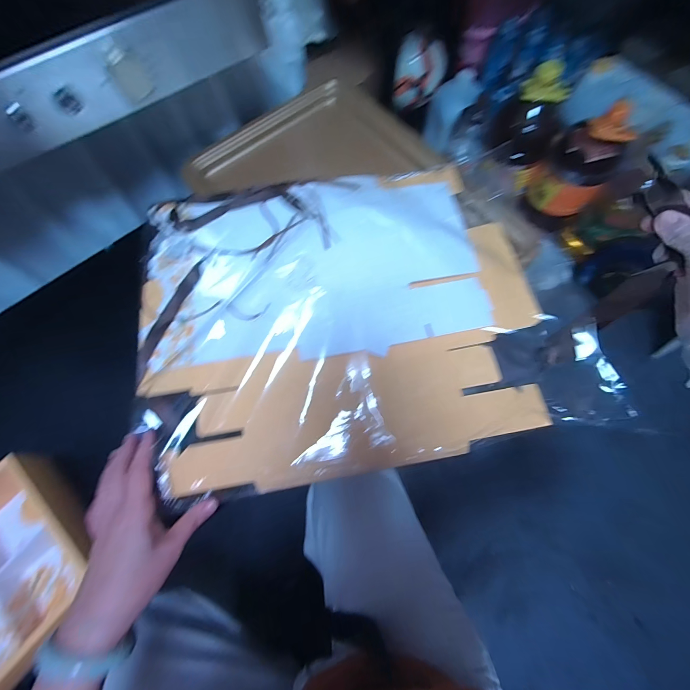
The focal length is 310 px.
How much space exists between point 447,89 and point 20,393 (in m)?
1.34

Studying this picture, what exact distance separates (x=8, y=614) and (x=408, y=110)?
1.34 meters

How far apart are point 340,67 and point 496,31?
552 millimetres

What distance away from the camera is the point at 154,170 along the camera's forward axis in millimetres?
533

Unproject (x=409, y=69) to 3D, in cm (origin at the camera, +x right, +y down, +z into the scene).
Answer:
(18.8, -80.1, 89.2)

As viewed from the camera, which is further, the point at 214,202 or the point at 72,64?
the point at 214,202

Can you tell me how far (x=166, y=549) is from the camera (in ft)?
0.91

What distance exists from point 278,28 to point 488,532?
108.7 centimetres

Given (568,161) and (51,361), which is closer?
(51,361)

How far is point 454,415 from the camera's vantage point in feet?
1.14

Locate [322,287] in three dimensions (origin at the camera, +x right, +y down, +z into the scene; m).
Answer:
(-0.029, -0.075, 0.401)

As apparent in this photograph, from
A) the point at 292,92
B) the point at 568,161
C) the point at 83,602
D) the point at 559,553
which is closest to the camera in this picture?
the point at 83,602

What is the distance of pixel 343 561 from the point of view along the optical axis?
0.47 m

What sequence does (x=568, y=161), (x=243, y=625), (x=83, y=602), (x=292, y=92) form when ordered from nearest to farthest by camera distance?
(x=83, y=602) → (x=292, y=92) → (x=243, y=625) → (x=568, y=161)

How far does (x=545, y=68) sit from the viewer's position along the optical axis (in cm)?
74.5

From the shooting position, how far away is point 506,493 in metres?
0.75

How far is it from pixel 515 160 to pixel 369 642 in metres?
1.20

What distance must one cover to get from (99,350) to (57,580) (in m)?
0.48

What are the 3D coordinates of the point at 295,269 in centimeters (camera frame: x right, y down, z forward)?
(-6.5, -10.1, 40.8)

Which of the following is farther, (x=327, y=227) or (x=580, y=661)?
(x=580, y=661)

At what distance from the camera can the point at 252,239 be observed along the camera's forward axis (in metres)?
0.43

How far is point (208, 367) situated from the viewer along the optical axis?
1.099 feet

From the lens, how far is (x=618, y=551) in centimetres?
69.6
